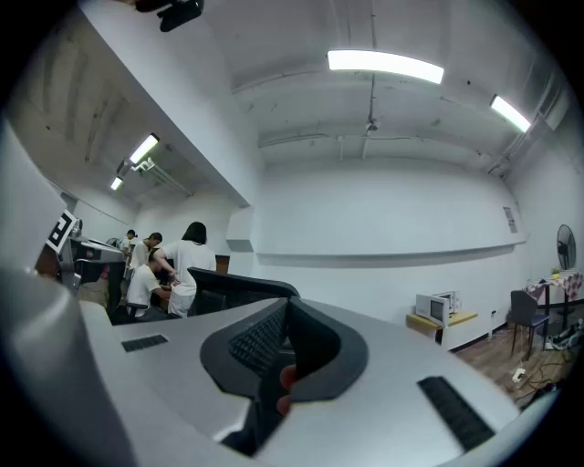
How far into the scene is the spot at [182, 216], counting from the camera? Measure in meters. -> It's 2.79 m away.
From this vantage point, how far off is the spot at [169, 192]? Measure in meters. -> 3.43 m, roughly.
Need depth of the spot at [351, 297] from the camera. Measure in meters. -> I'd estimate 1.58 m.
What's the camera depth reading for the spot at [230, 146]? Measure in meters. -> Close to 1.48 m.
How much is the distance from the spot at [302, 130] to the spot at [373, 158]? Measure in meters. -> 1.32 m
